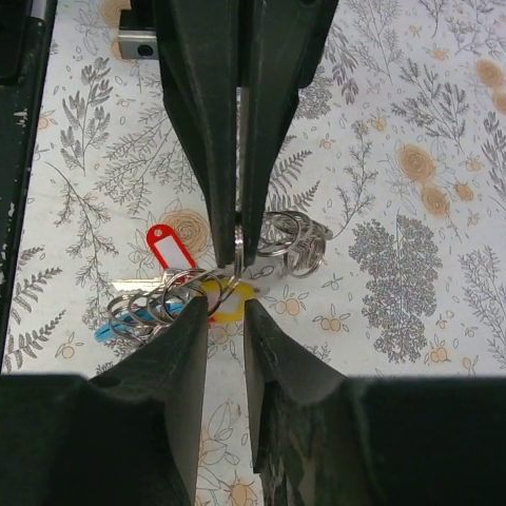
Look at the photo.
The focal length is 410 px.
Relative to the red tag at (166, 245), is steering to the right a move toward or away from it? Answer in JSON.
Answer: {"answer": "away from"}
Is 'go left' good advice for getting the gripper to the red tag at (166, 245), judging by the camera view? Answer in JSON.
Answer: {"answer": "yes"}
